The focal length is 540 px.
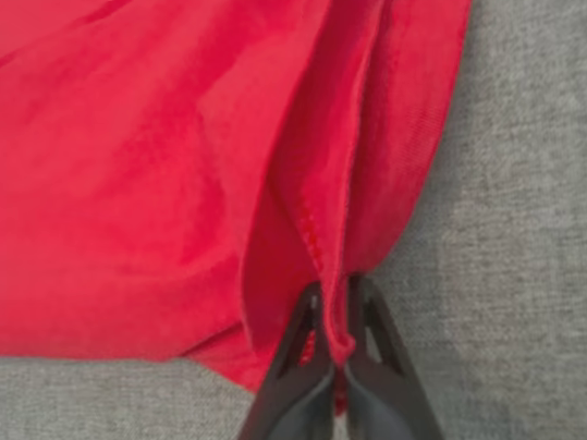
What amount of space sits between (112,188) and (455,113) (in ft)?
0.29

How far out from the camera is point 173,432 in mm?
132

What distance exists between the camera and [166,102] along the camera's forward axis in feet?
0.45

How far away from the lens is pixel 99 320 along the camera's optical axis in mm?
137

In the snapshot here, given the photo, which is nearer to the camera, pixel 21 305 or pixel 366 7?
pixel 366 7

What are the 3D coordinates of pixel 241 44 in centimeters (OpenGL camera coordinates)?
(-1.2, 4.1, -13.0)

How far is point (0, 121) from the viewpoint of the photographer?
0.18m

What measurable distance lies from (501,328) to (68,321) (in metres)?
0.11

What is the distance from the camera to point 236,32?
13.0 cm

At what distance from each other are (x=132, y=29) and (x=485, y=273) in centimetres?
11.5

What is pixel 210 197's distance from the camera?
4.93 inches

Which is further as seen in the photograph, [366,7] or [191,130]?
[191,130]

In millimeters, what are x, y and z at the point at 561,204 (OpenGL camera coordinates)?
(49, 3, -96)

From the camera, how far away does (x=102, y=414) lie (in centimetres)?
14.5

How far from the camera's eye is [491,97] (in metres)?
0.10

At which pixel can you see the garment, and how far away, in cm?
(82, 133), 15.5 cm
